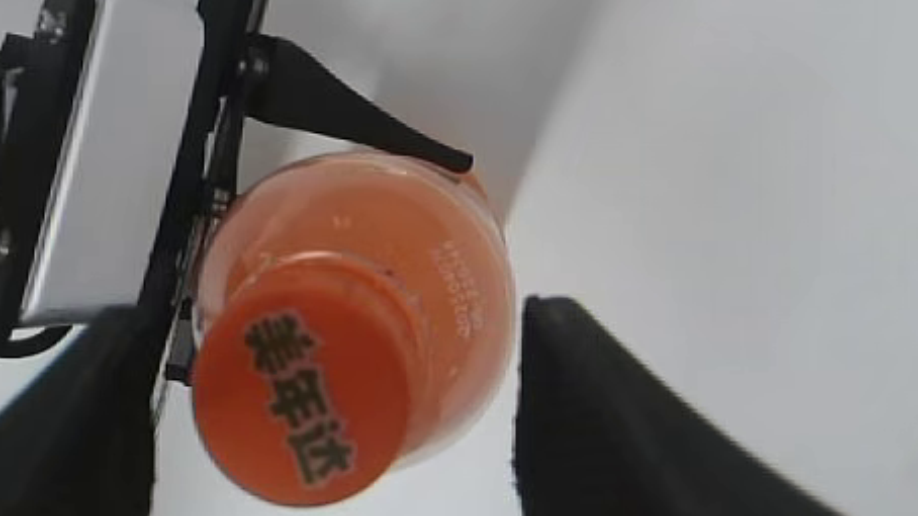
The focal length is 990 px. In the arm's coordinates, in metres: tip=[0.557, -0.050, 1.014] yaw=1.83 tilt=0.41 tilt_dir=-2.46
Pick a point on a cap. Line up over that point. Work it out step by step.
Cap: at (306, 411)
Going straight down, the gripper lands at: (340, 372)
Offset right in the picture ≈ -0.004 m
Offset up in the picture ≈ -0.005 m
Picture right, in the arm's axes = (cos(yaw), sin(yaw)) = (cos(1.83), sin(1.83)) = (-0.256, 0.967)
Picture up, in the arm's axes = (-sin(yaw), cos(yaw)) = (-0.967, -0.256)
Move = offset right * picture right + offset up * picture up = -0.004 * (-0.256, 0.967) + (-0.005) * (-0.967, -0.256) = (0.006, -0.003) m
Goal = tip + move = (0.557, -0.050) + (0.006, -0.003) = (0.563, -0.053) m
Distance to move = sqrt(0.006^2 + (-0.003)^2) = 0.007 m
Already lined up (within 0.02 m)? 0.007 < 0.02, so yes
